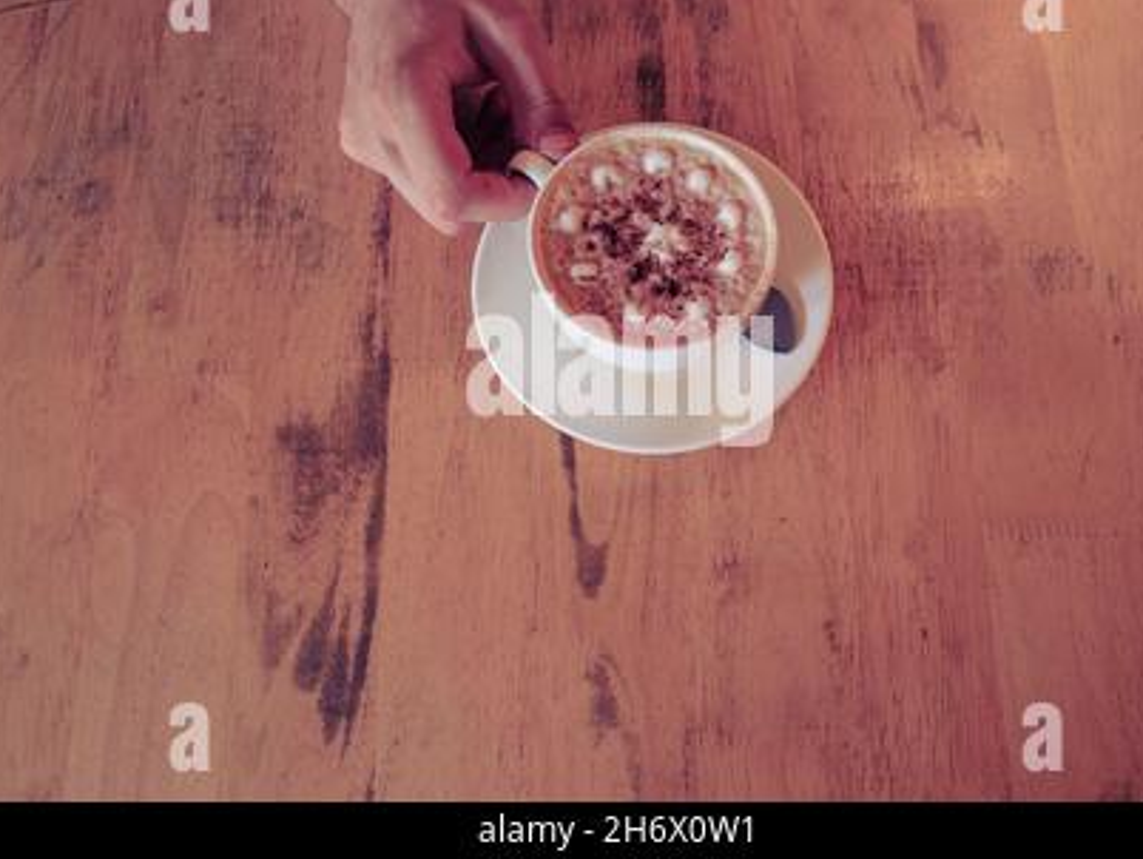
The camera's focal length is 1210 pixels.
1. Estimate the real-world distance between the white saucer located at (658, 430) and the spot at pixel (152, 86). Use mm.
Around 305 millimeters.
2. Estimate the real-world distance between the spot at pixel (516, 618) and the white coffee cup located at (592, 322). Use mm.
Around 129 millimeters.
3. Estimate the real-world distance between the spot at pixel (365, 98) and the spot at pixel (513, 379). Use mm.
Around 140 millimeters.
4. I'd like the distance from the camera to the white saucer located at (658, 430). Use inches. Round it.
That's 20 inches.
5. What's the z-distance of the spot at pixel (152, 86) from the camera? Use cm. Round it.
Depth: 59 centimeters.
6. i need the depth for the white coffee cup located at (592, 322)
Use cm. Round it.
It's about 49 centimeters away.
